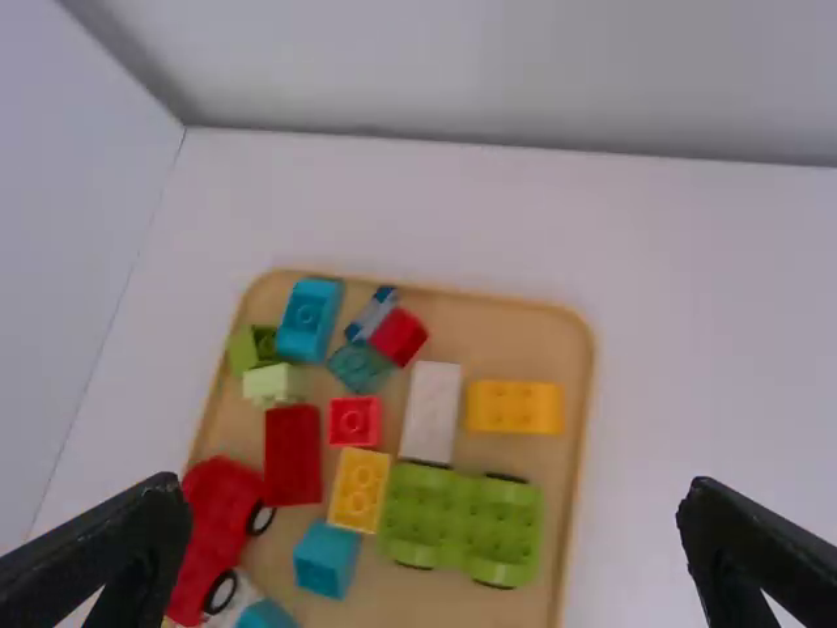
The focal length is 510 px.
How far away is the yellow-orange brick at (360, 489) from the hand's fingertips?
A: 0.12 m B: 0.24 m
B
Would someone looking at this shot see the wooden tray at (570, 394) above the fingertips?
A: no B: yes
B
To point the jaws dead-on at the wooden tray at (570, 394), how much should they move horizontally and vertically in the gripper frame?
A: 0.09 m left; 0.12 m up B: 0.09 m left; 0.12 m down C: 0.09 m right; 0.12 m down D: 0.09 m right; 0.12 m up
C
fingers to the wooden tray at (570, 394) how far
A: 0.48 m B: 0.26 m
B
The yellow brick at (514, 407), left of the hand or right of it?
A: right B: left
A
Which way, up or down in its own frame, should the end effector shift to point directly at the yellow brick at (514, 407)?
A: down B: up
A
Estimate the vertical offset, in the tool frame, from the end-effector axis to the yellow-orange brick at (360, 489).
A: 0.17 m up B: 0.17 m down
B
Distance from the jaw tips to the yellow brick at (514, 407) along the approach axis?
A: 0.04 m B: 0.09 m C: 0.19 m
C
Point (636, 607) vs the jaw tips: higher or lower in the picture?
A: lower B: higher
A
